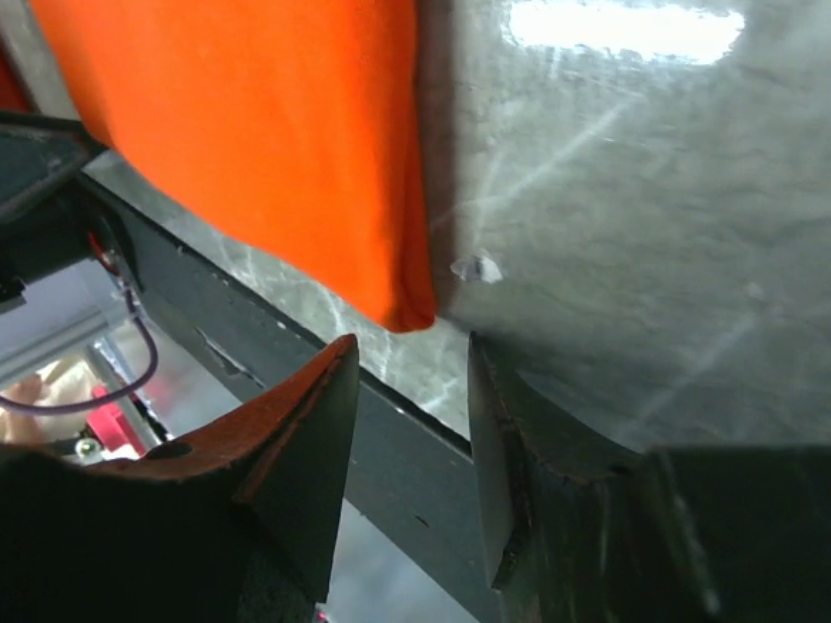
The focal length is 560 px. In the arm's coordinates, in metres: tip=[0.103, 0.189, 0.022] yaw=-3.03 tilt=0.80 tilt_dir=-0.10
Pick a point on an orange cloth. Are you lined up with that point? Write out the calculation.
Orange cloth: at (241, 66)
Going straight down, the gripper lands at: (445, 323)
Error right in the picture ≈ -0.061 m
Error up in the picture ≈ 0.059 m
Picture right, in the arm's axes = (cos(yaw), sin(yaw)) = (cos(-3.03), sin(-3.03)) = (-0.994, -0.111)
Picture up, in the arm's axes = (-sin(yaw), cos(yaw)) = (0.111, -0.994)
Move = error right × picture right + error up × picture up = -0.061 × (-0.994, -0.111) + 0.059 × (0.111, -0.994) = (0.067, -0.052) m
Goal = tip + move = (0.103, 0.189) + (0.067, -0.052) = (0.170, 0.137) m
Length of the move = √(0.067² + (-0.052)²) = 0.085 m
Lined up (within 0.02 m)? 0.085 ≥ 0.02, so no
